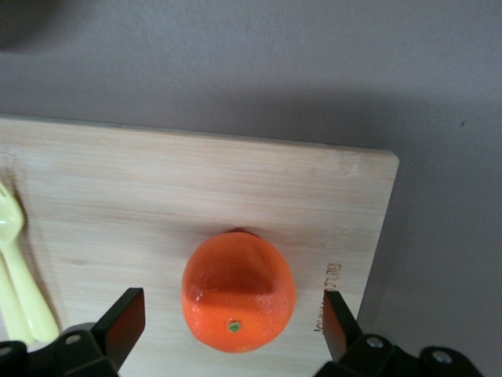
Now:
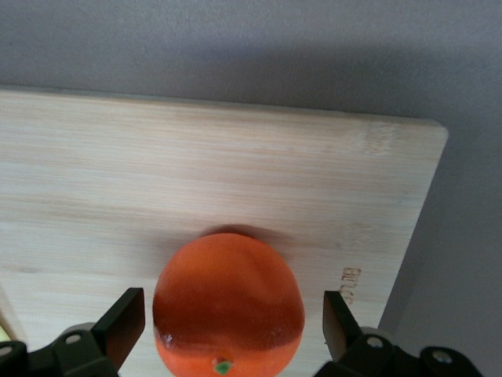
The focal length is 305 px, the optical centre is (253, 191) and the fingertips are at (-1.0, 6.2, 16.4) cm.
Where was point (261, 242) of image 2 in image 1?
[264, 241]
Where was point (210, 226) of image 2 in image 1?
[225, 228]
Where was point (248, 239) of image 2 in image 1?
[254, 237]
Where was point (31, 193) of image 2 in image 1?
[91, 200]
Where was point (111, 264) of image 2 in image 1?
[145, 258]
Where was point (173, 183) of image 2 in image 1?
[199, 194]
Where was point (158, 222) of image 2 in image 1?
[185, 224]
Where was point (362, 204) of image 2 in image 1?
[340, 212]
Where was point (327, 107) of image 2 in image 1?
[313, 140]
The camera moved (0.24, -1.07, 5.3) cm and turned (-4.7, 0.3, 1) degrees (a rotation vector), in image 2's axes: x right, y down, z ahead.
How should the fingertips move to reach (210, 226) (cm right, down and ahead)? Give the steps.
In image 1: (225, 228)
Lens distortion: small
Corrected for the turn = (225, 228) rotated by (4.7, -0.3, -1) degrees = (224, 203)
Disparity in y = 203 - 226 = -23 px
Pixels from centre = 203 - 191 = 12 px
Depth = (focal length * move down - pixels from centre * move ahead) / disparity = (305 * (-1.07) - 12 * 5.3) / (-23) = (-326.35 - 63.6) / (-23) = -389.95 / (-23) = 17.0 cm
Right of the camera = (x - centre x) * depth / focal length = (210 - 253) * 17.0 / 305 = -2.4 cm
Down from the camera = (y - centre y) * depth / focal length = (226 - 191) * 17.0 / 305 = 2.0 cm
From the fingertips = (right, down, depth) - fingertips = (-2.4, 2.0, 17.0) - (-1.0, 6.2, 16.4) = (-1.4, -4.2, 0.6) cm
Would the fingertips close on that exact spot? no
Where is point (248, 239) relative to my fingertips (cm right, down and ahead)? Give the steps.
In image 1: (254, 237)
Lens distortion: small
Corrected for the turn = (254, 237) rotated by (4.7, -0.3, -1) degrees = (253, 212)
Disparity in y = 212 - 239 = -27 px
Pixels from centre = 212 - 191 = 21 px
Depth = (focal length * move down - pixels from centre * move ahead) / disparity = (305 * (-1.07) - 21 * 5.3) / (-27) = (-326.35 - 111.3) / (-27) = -437.65 / (-27) = 16.2 cm
Right of the camera = (x - centre x) * depth / focal length = (248 - 253) * 16.2 / 305 = -0.3 cm
Down from the camera = (y - centre y) * depth / focal length = (239 - 191) * 16.2 / 305 = 2.5 cm
From the fingertips = (right, down, depth) - fingertips = (-0.3, 2.5, 16.2) - (-1.0, 6.2, 16.4) = (0.7, -3.7, -0.2) cm
Would the fingertips close on that exact spot? no
